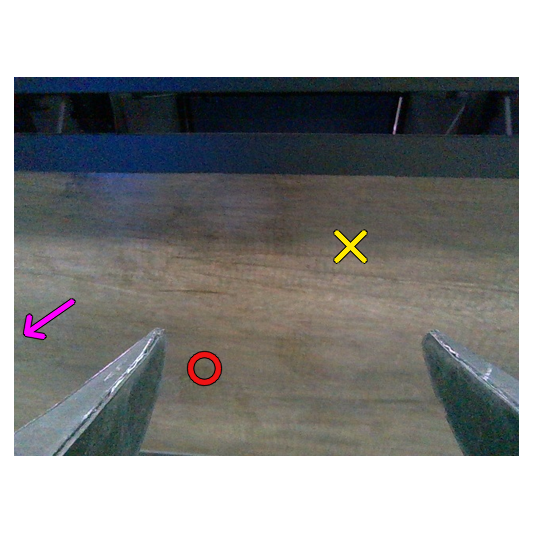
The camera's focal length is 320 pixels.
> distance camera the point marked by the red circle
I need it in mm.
About 350 mm
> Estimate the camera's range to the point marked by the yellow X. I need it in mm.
About 268 mm
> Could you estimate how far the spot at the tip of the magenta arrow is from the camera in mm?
About 347 mm
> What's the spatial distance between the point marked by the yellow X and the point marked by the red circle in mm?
About 208 mm
